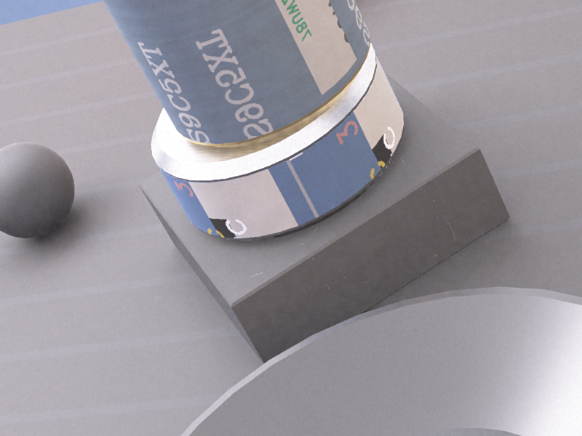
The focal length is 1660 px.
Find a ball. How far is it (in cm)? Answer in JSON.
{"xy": [33, 190], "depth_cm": 66.8}
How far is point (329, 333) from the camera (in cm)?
52.3
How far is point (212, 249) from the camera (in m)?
0.572
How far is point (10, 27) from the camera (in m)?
0.874
